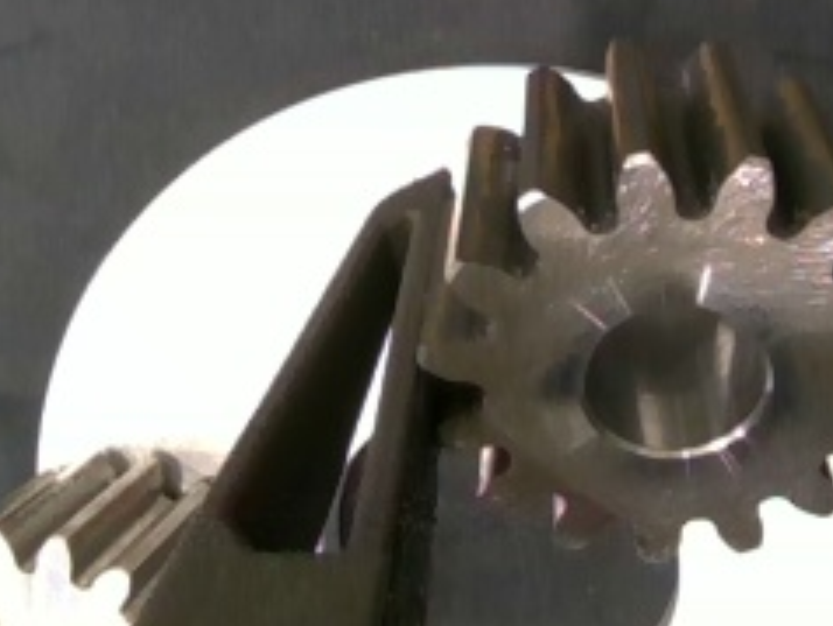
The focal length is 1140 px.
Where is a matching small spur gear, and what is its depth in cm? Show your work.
Location: (684, 288)
Opposite edges: (633, 528), (740, 93)
Apparent span = √((740 - 633)² + (528 - 93)²) = 448 px
True span ≈ 3.9 cm
Depth = focal length × true span / apparent span = 1140 × 3.9 / 448 = 9.9 cm
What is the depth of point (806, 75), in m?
0.143
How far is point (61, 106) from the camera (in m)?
0.157
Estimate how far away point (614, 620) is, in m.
0.164
